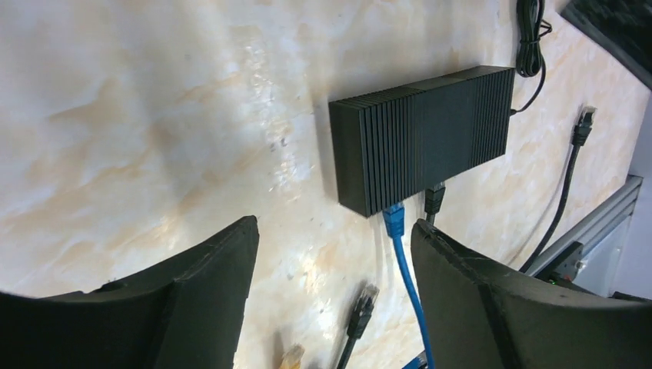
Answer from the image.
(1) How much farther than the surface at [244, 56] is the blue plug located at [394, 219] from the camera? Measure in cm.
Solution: 6.9 centimeters
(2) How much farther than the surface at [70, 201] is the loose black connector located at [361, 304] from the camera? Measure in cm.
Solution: 11.4 centimeters
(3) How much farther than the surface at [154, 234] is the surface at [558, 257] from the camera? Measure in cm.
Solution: 30.8 centimeters
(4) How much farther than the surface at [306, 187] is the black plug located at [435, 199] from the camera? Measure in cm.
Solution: 4.7 centimeters
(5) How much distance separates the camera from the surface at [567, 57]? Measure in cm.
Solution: 31.9 centimeters
